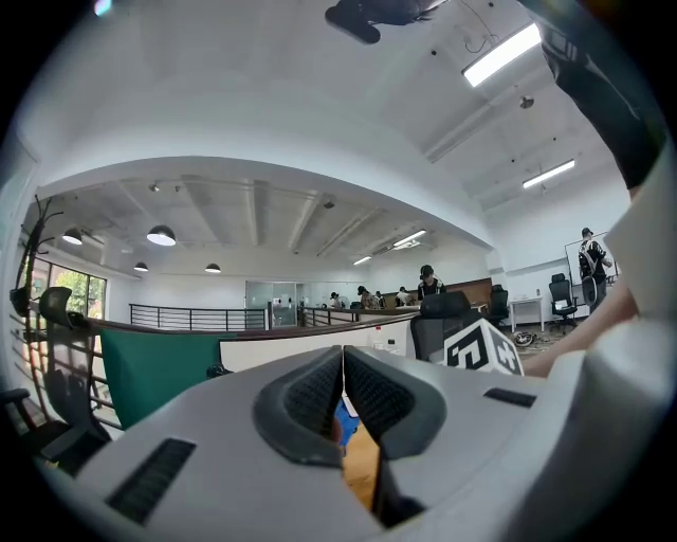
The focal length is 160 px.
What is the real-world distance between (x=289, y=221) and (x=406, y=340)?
176.82 inches

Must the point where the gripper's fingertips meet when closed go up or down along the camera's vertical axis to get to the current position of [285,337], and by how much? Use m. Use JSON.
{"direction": "down", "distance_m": 0.302}

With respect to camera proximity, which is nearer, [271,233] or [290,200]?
[290,200]

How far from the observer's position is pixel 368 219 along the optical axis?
4.392 metres

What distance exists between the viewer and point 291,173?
107.3 centimetres

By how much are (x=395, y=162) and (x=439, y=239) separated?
13.354ft

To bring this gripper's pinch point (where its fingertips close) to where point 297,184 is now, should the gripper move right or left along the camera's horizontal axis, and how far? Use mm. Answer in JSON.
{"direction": "left", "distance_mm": 345}

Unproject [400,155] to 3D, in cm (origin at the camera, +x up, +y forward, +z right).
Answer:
(151.7, 177.2, 81.4)

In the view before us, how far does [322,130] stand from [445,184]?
2.243 metres

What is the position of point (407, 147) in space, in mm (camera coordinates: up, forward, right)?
(1808, 1919, 1021)

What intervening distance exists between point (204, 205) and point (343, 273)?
490.3 cm

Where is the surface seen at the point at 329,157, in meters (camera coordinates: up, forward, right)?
(0.974, 1.215, -0.080)

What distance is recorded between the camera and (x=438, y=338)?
98.5cm

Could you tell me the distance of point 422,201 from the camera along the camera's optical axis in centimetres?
171.5

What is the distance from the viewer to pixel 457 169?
238.9 centimetres

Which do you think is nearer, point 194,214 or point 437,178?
point 437,178

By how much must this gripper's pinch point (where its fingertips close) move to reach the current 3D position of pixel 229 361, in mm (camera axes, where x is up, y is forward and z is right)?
(-401, 524, -550)

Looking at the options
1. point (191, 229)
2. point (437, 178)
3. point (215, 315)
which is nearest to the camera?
point (437, 178)

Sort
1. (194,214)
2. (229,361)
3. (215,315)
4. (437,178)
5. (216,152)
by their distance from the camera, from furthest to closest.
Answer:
(215,315) > (194,214) > (437,178) > (216,152) > (229,361)

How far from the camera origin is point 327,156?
1206mm

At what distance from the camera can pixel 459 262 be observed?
4208 millimetres

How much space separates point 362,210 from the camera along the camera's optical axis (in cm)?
409.8

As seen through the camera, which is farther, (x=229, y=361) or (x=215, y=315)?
(x=215, y=315)

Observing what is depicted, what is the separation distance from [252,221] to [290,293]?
2.886 metres

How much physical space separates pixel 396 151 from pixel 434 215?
968 mm

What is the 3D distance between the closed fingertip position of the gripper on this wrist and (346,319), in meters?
3.340

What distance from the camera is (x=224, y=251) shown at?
16.702 feet
